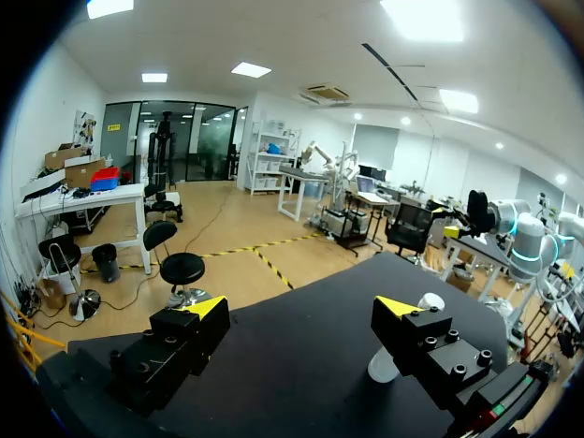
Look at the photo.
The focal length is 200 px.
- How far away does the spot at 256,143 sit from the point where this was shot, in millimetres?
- 3917mm
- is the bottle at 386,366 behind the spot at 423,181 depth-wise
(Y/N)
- N
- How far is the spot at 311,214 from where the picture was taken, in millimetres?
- 3587mm
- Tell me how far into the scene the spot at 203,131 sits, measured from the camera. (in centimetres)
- 425cm
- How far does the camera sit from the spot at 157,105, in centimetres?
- 328cm
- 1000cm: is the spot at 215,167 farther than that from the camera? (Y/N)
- N
